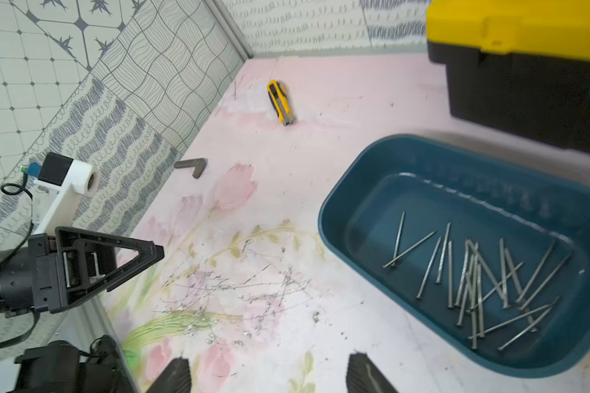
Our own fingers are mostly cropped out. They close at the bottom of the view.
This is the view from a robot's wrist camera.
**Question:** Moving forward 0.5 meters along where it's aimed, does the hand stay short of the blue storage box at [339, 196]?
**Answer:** No.

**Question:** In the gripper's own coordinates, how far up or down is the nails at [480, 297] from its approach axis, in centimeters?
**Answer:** 10.5 centimeters down.

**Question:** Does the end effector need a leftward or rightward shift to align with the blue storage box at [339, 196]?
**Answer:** Right.

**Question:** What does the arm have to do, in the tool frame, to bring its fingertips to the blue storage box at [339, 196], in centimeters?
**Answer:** 9.5 centimeters right, 5.3 centimeters down, 27.0 centimeters forward.

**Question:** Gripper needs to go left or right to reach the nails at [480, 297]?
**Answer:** Right.

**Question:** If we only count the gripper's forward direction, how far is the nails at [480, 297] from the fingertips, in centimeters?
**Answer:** 15.1 centimeters.

